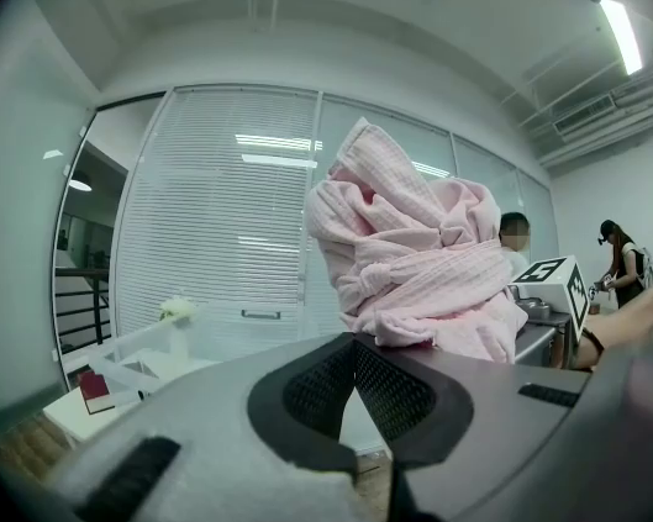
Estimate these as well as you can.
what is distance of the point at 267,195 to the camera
93.3 cm
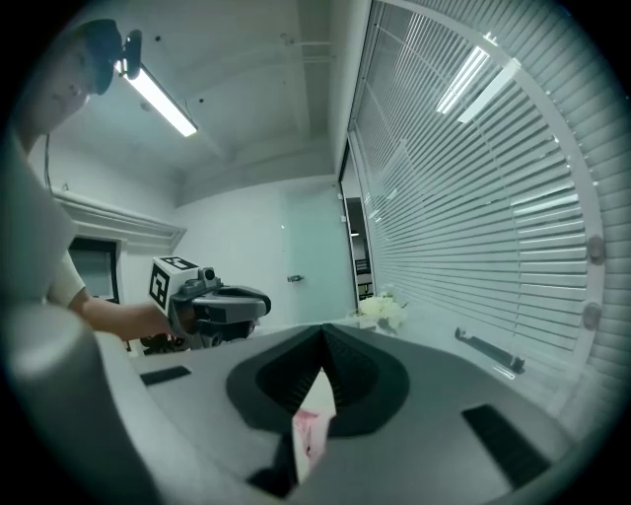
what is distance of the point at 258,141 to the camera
224.7 cm
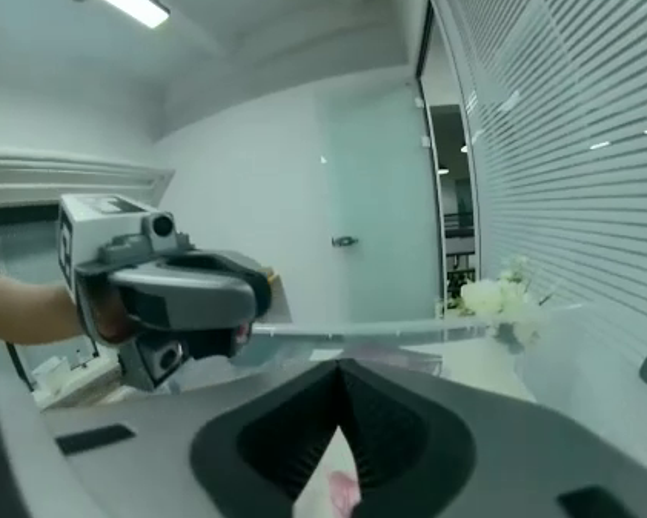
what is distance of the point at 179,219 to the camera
245.6 cm
